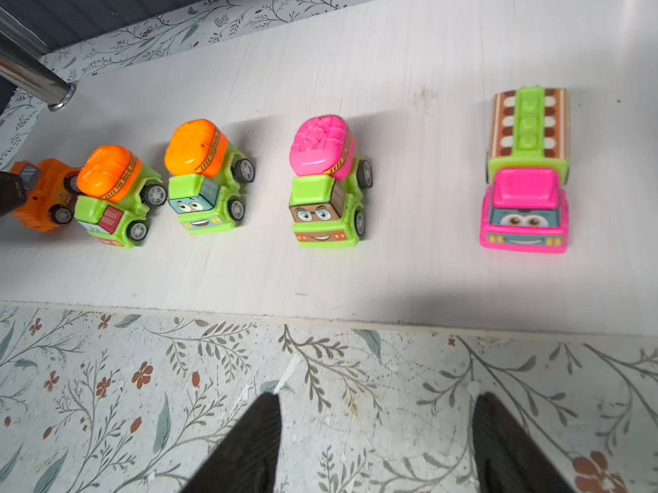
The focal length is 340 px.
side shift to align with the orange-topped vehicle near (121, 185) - 13.8cm left
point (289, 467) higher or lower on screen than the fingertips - lower
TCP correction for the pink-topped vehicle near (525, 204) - 4.9cm right / 4.0cm up
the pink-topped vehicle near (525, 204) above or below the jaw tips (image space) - above
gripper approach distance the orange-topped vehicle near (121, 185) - 11.5cm
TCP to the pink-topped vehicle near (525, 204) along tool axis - 3.8cm
